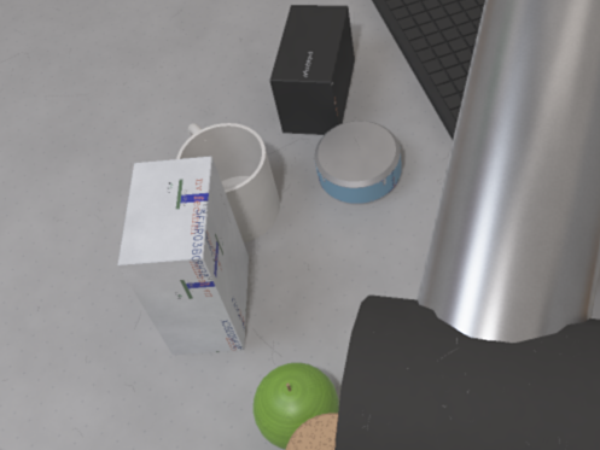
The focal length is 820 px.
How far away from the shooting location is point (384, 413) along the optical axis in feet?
0.862

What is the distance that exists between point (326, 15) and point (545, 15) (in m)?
0.580

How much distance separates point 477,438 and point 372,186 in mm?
540

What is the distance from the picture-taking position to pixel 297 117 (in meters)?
0.851

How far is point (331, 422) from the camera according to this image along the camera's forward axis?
1.927 feet

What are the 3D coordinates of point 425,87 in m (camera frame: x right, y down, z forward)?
(0.134, -0.147, 0.870)

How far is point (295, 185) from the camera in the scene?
2.742 ft

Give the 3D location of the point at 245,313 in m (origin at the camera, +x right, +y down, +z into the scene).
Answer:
(-0.049, 0.080, 0.758)

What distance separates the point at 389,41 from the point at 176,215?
410 millimetres

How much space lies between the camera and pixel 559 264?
0.276m

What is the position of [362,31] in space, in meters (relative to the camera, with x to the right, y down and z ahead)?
(0.073, -0.225, 0.950)

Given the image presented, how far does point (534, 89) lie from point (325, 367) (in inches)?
18.33

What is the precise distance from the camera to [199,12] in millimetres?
1011

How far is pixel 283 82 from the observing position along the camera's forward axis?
0.811 meters

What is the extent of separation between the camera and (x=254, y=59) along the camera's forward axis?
3.114 feet

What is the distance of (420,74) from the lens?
2.885 ft
